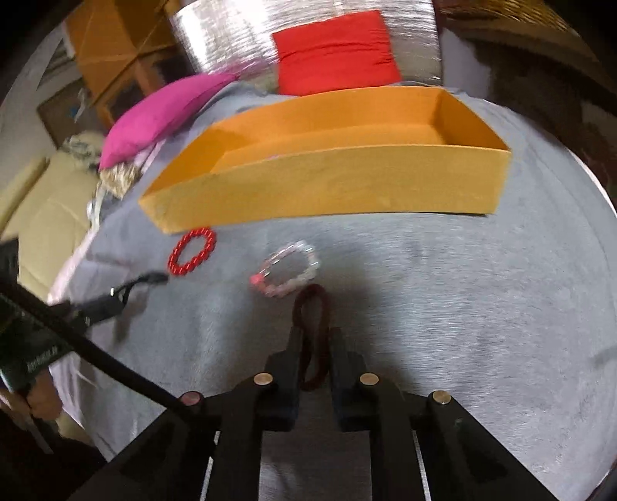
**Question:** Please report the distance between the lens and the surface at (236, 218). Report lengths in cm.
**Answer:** That's 21.6cm.

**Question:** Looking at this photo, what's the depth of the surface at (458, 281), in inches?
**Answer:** The surface at (458, 281) sits about 5.2in away.

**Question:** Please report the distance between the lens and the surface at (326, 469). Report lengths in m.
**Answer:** About 0.091m.

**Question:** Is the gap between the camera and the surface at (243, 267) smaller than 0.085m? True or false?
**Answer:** False.

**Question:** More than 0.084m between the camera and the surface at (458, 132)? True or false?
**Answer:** True.

